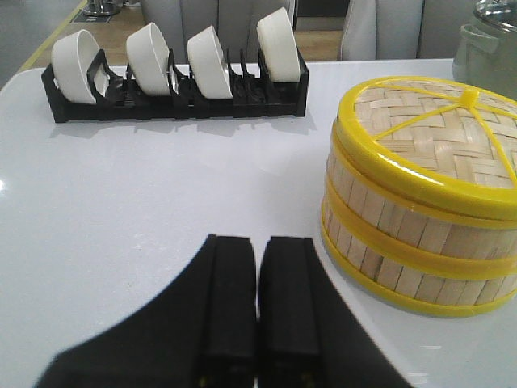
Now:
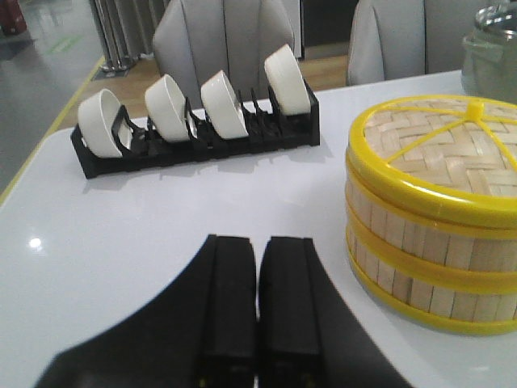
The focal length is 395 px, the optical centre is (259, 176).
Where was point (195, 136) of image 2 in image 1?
[177, 91]
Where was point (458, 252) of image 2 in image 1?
[433, 236]
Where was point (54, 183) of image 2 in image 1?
[21, 124]
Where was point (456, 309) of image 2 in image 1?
[421, 290]
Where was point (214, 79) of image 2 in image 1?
[203, 34]
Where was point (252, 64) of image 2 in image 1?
[243, 26]
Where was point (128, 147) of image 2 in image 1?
[103, 95]
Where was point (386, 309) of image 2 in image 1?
[353, 285]
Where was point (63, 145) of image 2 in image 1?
[33, 85]
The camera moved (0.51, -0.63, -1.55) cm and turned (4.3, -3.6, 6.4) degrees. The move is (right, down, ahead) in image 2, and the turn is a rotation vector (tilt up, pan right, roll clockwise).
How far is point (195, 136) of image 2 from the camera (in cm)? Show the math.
Same point in image 1: (177, 91)
Lens distortion: small
With the camera's turn undone = (177, 91) rotated by (-4.3, 3.6, -6.4) degrees = (196, 130)
Parallax in y = 130 - 136 = -6 px, too small to triangulate
Depth: about 67.9 cm
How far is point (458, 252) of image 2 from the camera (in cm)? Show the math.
Same point in image 1: (433, 236)
Lens distortion: small
With the camera's turn undone = (433, 236) rotated by (-4.3, 3.6, -6.4) degrees = (474, 247)
Parallax in x = 474 - 458 = 16 px
Pixels from centre = 474 - 259 = 215 px
Depth = (focal length * move right - pixels from centre * move ahead) / parallax = (395 * 0.51 - 215 * (-1.55)) / 16 = (201.45 - (-333.25)) / 16 = 534.7 / 16 = 33.4 cm
